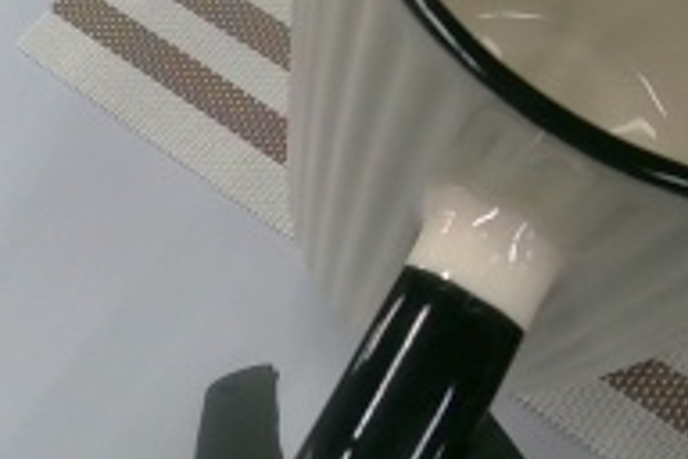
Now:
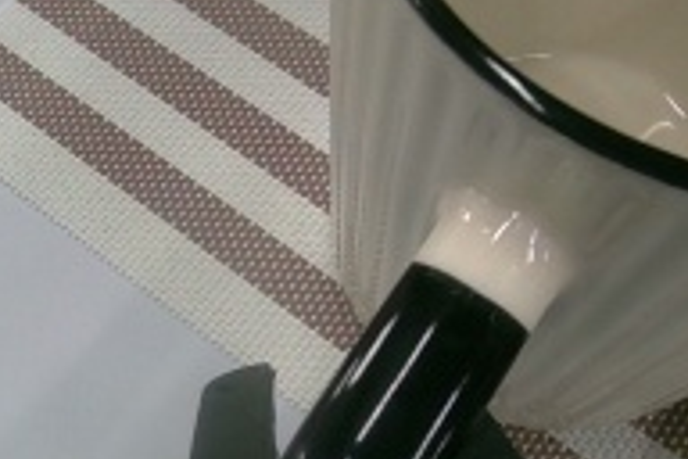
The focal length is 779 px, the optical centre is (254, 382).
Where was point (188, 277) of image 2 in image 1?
[251, 178]
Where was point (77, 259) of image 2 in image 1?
[159, 167]
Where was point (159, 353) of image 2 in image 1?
[228, 239]
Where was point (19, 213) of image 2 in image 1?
[111, 131]
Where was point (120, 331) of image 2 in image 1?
[196, 223]
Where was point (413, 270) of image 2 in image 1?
on the gripper
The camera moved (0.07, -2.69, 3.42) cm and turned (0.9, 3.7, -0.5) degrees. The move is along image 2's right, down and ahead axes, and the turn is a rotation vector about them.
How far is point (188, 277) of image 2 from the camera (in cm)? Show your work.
In image 1: (251, 178)
Lens distortion: small
Without the rotation = (251, 178) rotated by (-0.9, -3.7, 0.5) degrees = (202, 190)
Disparity in y = 190 − 277 = -87 px
Pixels from centre = 190 − 382 = -192 px
Depth = (focal length × move down − pixels from centre × move ahead) ÷ disparity = (779 × (-2.69) − (-192) × 3.42) ÷ (-87) = (-2095.51 − (-656.64)) ÷ (-87) = -1438.87 ÷ (-87) = 16.5 cm
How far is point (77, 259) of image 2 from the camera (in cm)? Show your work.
In image 1: (159, 167)
Lens distortion: small
Without the rotation = (159, 167) rotated by (-0.9, -3.7, 0.5) degrees = (110, 177)
Disparity in y = 177 − 259 = -82 px
Pixels from centre = 177 − 382 = -205 px
Depth = (focal length × move down − pixels from centre × move ahead) ÷ disparity = (779 × (-2.69) − (-205) × 3.42) ÷ (-82) = (-2095.51 − (-701.1)) ÷ (-82) = -1394.41 ÷ (-82) = 17.0 cm
